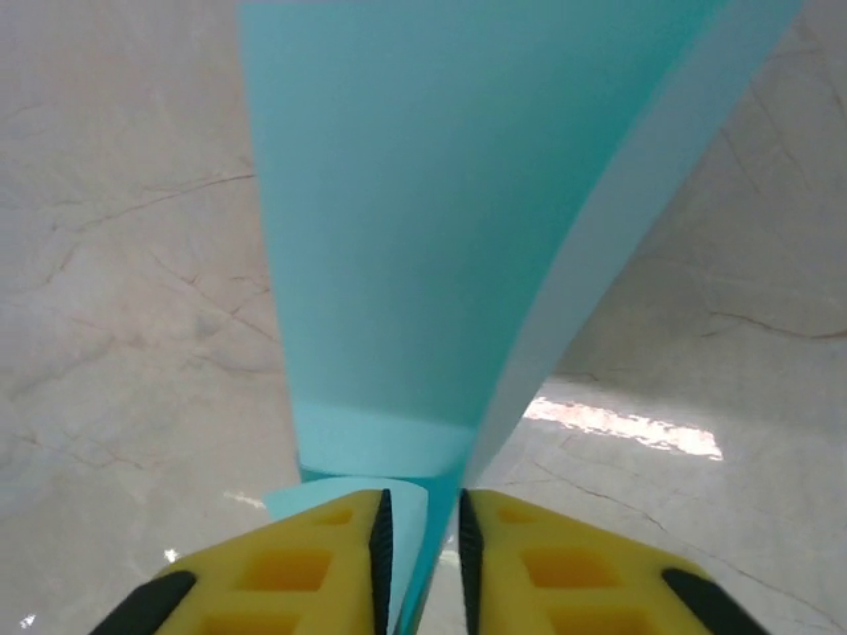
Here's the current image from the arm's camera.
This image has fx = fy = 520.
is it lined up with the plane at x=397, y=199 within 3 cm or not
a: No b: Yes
a

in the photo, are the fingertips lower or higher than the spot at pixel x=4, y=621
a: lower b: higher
b

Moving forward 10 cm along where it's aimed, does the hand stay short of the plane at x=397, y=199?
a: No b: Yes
a

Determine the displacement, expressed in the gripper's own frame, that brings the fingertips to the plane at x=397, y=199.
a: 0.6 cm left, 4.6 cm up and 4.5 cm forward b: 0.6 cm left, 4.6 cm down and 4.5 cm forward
a

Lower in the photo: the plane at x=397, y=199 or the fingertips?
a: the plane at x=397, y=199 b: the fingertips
b

